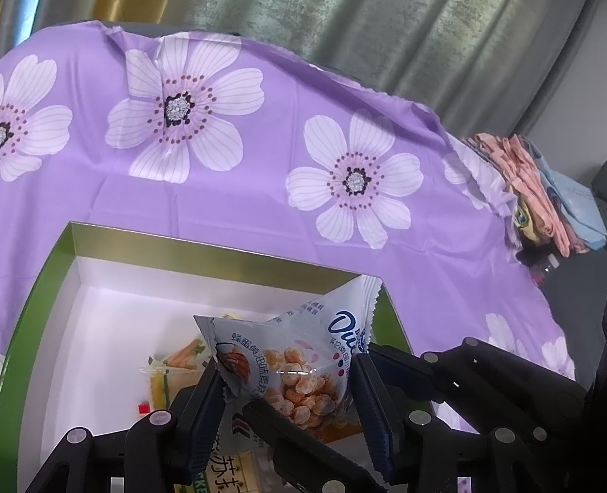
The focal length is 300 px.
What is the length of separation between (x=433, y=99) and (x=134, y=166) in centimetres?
100.0

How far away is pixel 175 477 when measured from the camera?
54 millimetres

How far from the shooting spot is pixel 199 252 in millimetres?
210

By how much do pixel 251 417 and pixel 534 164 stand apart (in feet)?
2.714

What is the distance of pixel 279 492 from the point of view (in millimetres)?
149

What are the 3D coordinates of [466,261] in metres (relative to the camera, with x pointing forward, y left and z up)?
(0.531, -0.324, -0.022)

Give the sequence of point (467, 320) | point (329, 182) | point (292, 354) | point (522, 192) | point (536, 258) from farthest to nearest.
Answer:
point (536, 258), point (522, 192), point (329, 182), point (467, 320), point (292, 354)

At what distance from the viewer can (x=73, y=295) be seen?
18.7cm

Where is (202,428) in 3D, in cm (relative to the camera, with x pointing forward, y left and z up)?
(6.9, 2.8, -5.1)

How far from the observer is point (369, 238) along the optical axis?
0.446 metres

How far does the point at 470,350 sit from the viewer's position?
0.389 ft

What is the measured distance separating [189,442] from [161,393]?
3.89 inches

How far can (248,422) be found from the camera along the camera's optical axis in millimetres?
94

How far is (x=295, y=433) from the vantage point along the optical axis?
0.083m

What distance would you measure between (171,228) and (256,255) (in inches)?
5.40

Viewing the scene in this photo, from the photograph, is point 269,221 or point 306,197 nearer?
point 269,221

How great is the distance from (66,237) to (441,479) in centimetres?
23.8

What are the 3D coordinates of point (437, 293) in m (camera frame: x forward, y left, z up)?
(0.413, -0.201, -0.066)

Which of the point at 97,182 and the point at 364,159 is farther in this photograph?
the point at 364,159

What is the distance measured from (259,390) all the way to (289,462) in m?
0.028

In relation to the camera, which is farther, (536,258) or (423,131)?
(536,258)

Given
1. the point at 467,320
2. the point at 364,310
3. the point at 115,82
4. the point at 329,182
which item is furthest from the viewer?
the point at 329,182

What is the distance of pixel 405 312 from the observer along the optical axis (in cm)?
35.1
